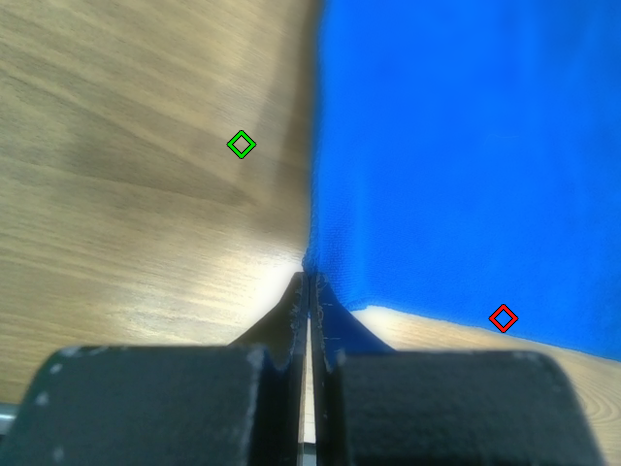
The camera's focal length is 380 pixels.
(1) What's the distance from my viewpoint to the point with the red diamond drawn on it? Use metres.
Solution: 0.254 m.
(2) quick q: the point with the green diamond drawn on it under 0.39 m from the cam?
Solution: Yes.
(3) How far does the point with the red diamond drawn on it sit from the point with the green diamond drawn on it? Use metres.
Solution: 0.208 m.
